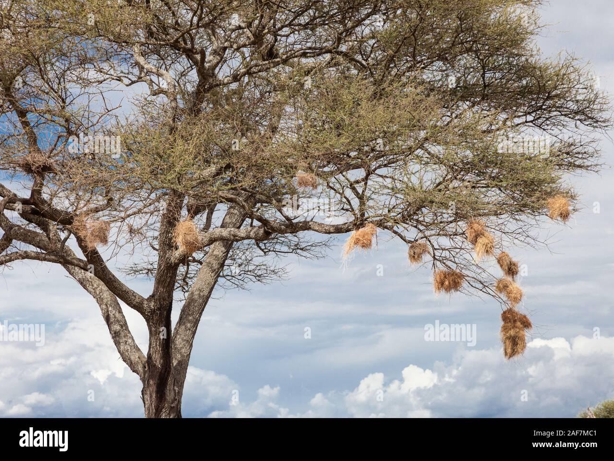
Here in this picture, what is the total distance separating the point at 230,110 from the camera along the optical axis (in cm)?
886

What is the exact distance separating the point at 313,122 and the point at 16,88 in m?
4.69

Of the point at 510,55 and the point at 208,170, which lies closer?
the point at 208,170

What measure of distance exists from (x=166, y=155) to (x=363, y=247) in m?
2.83

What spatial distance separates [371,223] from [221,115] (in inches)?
134

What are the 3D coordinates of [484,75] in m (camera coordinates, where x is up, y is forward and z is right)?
(2.66, 9.82, 3.07)

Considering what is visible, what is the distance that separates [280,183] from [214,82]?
2.42 metres

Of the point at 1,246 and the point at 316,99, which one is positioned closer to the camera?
the point at 316,99

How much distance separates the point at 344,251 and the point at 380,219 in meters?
0.78

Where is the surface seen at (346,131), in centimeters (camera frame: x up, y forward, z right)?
(125, 721, 49)

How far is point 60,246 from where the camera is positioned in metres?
8.50

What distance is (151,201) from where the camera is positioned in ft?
25.0

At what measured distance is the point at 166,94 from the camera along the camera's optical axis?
375 inches

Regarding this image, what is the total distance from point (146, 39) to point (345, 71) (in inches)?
127

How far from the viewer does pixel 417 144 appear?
23.8 feet

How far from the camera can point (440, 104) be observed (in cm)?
853

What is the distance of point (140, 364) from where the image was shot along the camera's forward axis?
9678mm

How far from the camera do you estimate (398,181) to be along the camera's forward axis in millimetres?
7146

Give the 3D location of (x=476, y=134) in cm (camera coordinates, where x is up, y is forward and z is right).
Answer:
(125, 747, 222)

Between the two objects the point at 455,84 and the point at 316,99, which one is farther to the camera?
the point at 455,84

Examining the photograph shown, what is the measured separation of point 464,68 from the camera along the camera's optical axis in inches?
390
